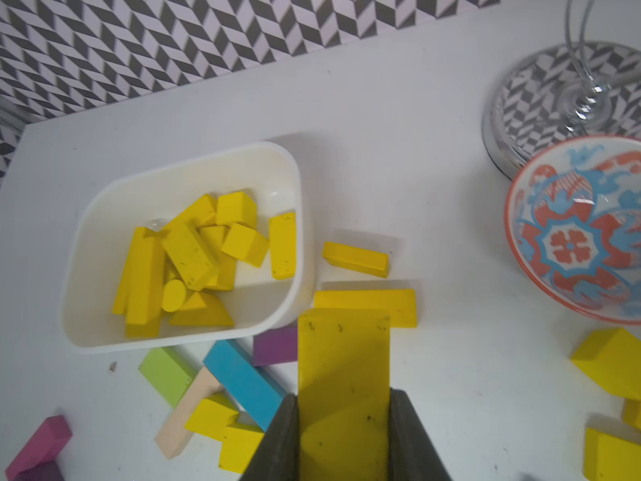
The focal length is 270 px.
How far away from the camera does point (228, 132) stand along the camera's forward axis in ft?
1.208

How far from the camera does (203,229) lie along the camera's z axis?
282 mm

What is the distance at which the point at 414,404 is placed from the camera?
0.213m

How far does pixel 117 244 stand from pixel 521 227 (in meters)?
0.414

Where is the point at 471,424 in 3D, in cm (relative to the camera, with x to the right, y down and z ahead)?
(11.5, 13.1, 19.9)

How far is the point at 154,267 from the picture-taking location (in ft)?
0.877

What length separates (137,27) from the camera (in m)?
0.368

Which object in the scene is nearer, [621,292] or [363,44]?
[621,292]

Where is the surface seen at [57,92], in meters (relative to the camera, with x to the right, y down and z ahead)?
(-0.430, -0.224, 0.457)

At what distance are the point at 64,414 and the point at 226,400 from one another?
198 millimetres

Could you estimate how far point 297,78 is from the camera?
1.197 ft

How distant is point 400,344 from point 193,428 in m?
0.196

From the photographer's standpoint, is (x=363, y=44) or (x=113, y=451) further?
(x=363, y=44)

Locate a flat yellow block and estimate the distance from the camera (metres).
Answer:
[343,354], 0.082 metres

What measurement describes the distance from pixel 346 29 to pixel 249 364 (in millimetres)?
398

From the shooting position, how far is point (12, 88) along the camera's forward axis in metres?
0.452

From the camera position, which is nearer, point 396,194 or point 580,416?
point 580,416

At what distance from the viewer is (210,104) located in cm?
39.3
